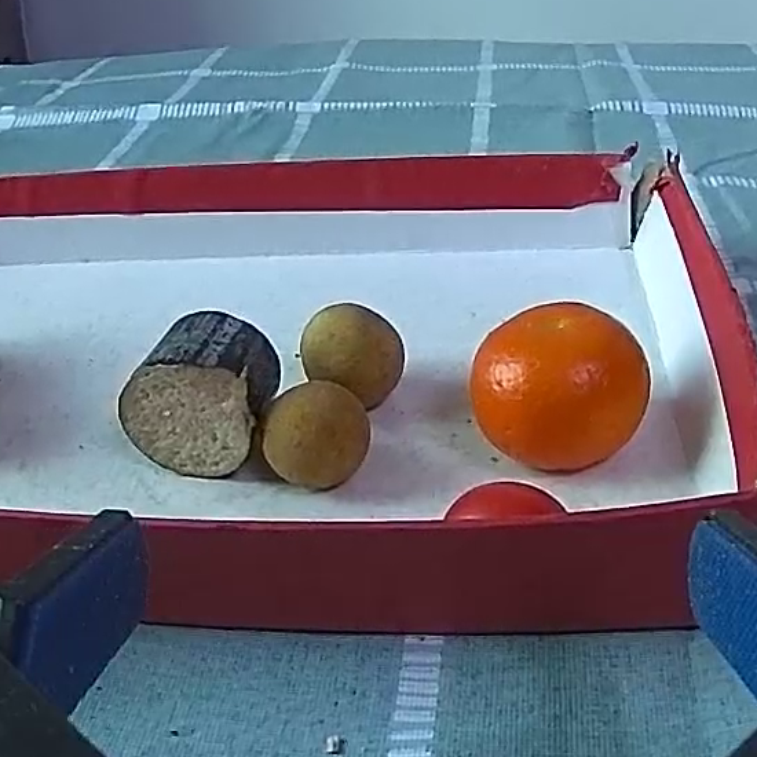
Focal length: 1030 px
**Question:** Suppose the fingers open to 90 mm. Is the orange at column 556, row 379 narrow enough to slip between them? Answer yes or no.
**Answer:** Yes.

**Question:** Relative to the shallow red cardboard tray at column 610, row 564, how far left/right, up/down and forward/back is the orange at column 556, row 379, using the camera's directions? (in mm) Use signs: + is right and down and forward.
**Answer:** -4, -31, 53

